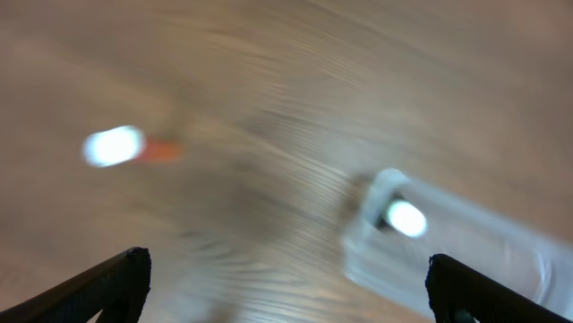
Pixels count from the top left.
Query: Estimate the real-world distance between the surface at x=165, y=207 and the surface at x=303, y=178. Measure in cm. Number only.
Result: 20.2
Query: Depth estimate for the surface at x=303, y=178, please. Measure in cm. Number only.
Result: 41.6
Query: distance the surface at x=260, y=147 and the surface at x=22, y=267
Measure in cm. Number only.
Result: 37.8
